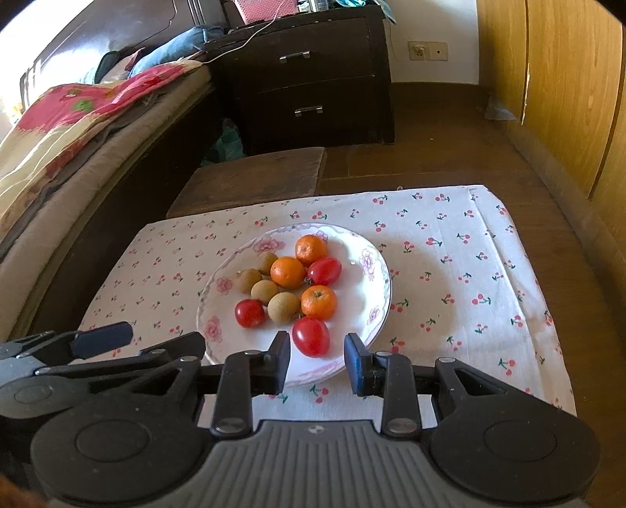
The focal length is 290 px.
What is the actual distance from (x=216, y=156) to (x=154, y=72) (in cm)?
35.5

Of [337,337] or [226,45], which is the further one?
[226,45]

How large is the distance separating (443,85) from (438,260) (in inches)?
45.91

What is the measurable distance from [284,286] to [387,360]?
7.66 inches

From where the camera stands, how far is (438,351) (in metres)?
0.226

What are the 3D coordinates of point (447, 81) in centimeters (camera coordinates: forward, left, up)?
(100.1, -59.1, 85.2)

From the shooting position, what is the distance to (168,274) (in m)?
0.369

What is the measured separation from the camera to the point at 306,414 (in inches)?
8.61

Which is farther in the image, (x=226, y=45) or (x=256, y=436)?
(x=226, y=45)

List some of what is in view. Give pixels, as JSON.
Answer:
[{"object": "dark bed headboard", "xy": [98, 35]}]

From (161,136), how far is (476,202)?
684mm

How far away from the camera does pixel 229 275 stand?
1.009ft

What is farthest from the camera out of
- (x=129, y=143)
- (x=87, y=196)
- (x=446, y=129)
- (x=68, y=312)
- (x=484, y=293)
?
(x=446, y=129)

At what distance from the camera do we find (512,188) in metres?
0.699

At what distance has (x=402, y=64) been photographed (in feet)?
3.226

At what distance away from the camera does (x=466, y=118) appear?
0.985 metres

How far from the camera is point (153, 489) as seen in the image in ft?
0.110

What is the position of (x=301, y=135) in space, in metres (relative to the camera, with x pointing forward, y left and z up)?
(0.932, 0.048, 0.474)
